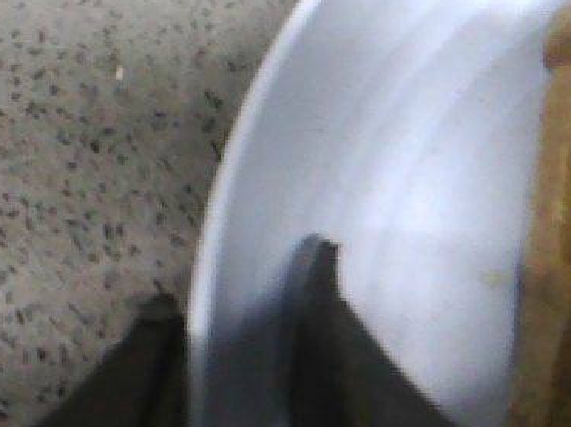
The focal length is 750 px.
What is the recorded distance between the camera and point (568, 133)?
137 millimetres

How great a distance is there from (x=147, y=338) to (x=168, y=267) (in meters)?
0.032

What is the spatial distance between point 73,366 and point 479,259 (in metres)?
0.077

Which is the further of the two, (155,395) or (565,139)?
(565,139)

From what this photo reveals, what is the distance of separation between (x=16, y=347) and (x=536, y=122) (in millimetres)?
107

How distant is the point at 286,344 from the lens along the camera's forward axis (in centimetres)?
13.5

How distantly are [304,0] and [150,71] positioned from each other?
0.106 feet

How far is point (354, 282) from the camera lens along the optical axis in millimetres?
143

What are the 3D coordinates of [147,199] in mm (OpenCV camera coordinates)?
(-25, -3, 137)

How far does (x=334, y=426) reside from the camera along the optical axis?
0.097 meters

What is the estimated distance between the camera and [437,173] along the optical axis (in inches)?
5.87

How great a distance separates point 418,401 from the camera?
0.091m

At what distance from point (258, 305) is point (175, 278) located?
0.018 metres

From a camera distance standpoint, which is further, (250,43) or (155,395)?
(250,43)

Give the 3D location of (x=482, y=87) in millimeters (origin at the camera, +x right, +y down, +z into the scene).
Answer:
(39, -25, 152)

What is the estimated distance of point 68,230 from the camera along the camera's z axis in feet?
0.444

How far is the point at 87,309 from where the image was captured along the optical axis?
0.134 m

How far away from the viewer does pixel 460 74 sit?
15.1 cm

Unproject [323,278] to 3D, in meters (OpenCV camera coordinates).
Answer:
(0.006, 0.011, 0.129)

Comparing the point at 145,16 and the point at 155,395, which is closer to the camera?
the point at 155,395

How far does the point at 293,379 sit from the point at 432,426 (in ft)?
0.153
